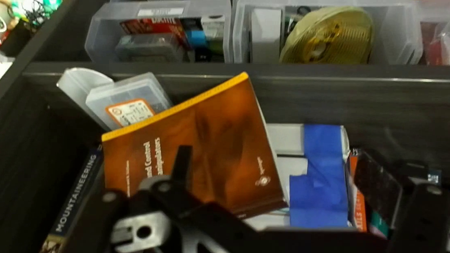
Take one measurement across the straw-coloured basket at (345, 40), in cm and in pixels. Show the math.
Actual span ≈ 14.9 cm
Edge pixels: (289, 34), (372, 35)
Apparent span = √((372 − 289)² + (35 − 34)²) = 83 px
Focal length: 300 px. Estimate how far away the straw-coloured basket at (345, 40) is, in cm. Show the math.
Depth = focal length × actual span ÷ apparent span = 300 × 14.9 ÷ 83 = 53.9 cm
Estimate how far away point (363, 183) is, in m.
0.153
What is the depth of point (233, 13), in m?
0.562
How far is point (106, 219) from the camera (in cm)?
9.4
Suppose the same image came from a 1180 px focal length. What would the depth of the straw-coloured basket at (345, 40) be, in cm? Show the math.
Depth = focal length × actual span ÷ apparent span = 1180 × 14.9 ÷ 83 = 211.8 cm
